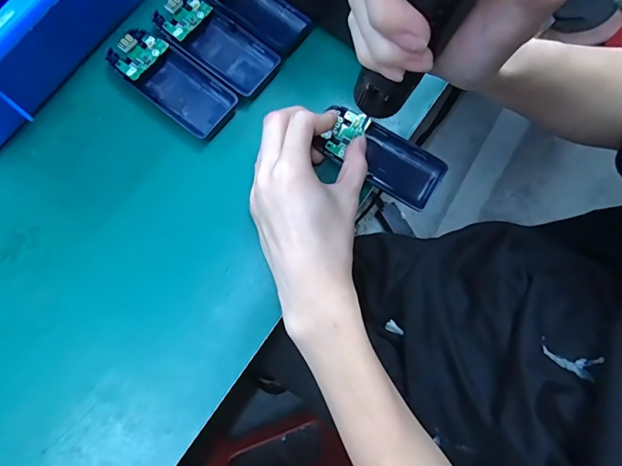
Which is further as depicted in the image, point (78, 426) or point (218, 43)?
point (218, 43)

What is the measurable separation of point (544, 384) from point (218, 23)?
15.61 inches

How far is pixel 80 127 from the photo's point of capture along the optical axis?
0.985 ft

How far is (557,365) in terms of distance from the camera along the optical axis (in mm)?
367

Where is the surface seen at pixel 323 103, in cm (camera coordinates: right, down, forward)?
(1.0, -10.7, 32.8)

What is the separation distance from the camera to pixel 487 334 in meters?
0.40

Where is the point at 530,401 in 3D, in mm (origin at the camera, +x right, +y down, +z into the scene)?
(181, 140, 335)

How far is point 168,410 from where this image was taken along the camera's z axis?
0.27 m

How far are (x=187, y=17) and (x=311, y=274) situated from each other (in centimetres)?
22.8

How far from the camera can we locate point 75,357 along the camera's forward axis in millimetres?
269

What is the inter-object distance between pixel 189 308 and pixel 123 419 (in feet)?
0.28

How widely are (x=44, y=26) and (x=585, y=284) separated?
0.50 m

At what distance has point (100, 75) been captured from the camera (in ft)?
1.01

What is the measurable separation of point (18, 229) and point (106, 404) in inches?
5.54

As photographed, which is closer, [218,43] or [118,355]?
[118,355]

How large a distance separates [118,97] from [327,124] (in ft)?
0.56

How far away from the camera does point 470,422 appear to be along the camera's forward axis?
0.38 metres

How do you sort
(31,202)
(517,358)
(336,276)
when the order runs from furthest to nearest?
(517,358) → (31,202) → (336,276)

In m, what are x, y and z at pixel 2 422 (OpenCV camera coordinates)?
(-0.206, 0.126, 0.257)

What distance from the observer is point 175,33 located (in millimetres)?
307

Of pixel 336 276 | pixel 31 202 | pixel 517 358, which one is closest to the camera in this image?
pixel 336 276

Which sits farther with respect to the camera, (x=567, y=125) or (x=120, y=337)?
(x=567, y=125)

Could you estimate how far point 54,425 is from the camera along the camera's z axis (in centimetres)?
26.0
